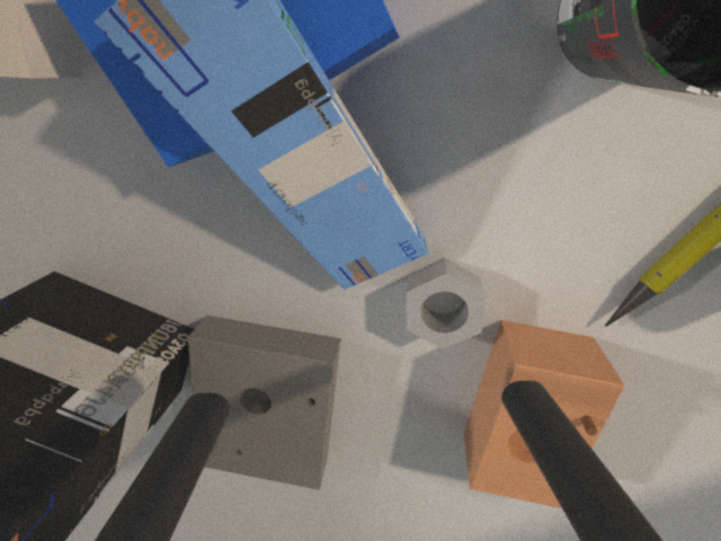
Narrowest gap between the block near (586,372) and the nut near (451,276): 0.5 inches
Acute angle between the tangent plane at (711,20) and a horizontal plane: 87°
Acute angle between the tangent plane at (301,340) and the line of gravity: 0°
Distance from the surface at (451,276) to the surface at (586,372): 2.6 inches
